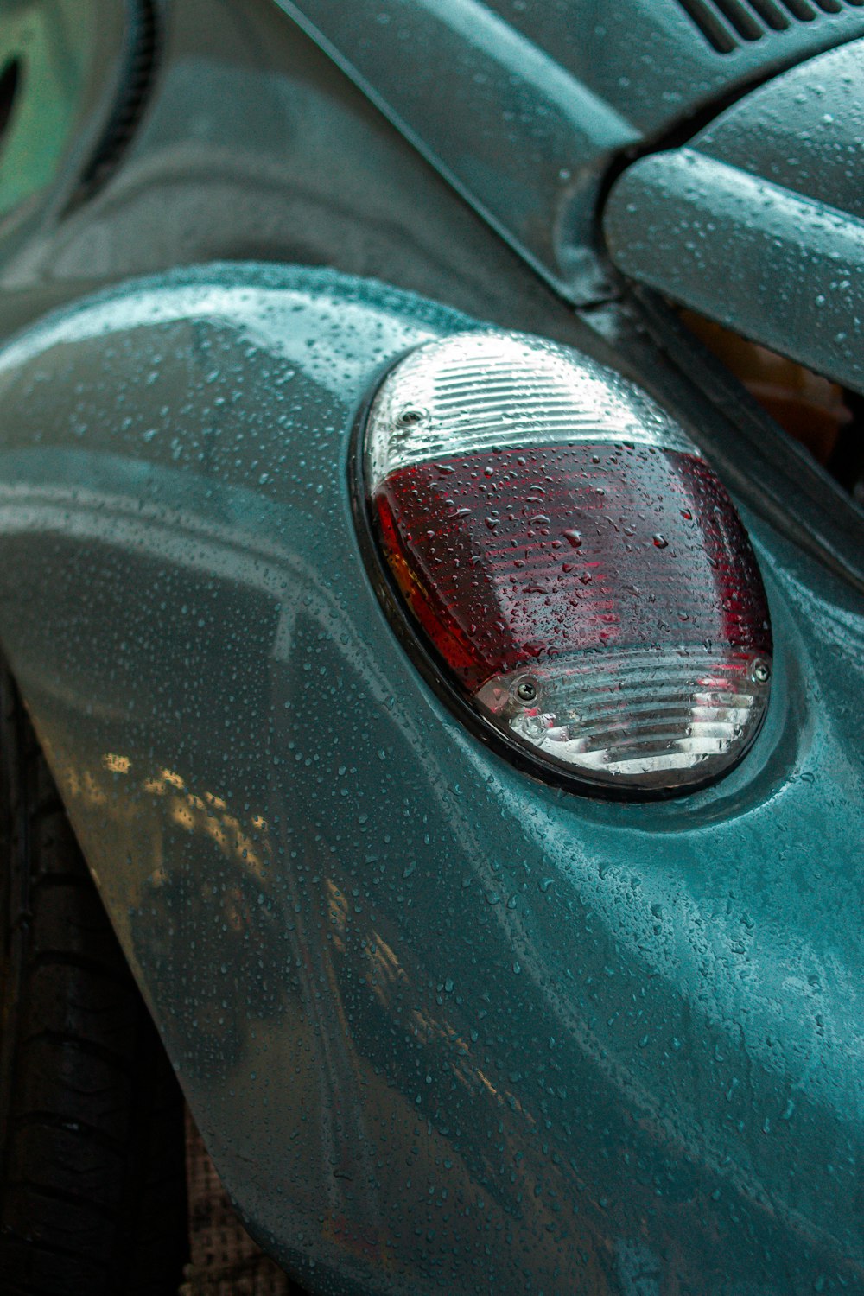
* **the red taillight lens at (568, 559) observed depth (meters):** 0.610
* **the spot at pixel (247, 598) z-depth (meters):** 0.638
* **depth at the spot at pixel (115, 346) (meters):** 0.755
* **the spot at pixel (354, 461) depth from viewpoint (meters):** 0.654
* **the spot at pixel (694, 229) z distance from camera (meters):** 0.731
